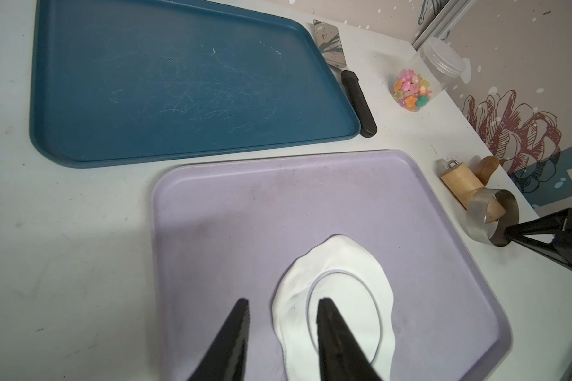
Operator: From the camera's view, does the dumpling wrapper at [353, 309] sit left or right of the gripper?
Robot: Right
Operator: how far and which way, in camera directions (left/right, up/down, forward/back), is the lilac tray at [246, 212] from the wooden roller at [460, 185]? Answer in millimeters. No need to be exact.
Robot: Left 322 mm, down 25 mm, back 125 mm
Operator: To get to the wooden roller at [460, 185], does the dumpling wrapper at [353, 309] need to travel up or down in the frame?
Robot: Up
